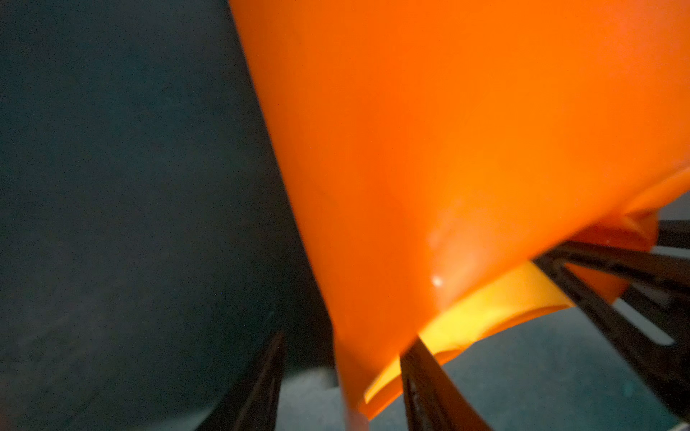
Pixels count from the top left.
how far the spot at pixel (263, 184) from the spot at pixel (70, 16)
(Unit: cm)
7.9 centimeters.
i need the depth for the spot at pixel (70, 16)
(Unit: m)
0.079 meters.
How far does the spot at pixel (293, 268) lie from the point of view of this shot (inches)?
4.1 inches.
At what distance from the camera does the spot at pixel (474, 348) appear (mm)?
138 millimeters.
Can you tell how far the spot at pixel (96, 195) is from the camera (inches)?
3.3 inches.
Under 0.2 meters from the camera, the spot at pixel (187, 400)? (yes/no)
Yes.
